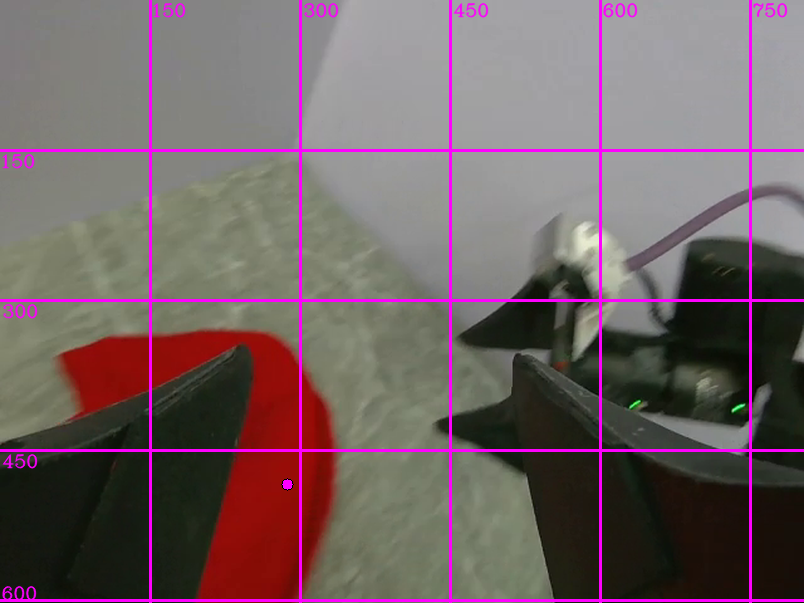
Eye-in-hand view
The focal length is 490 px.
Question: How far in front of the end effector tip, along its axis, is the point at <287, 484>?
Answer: 9.0cm.

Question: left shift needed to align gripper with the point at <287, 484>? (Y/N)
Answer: Y.

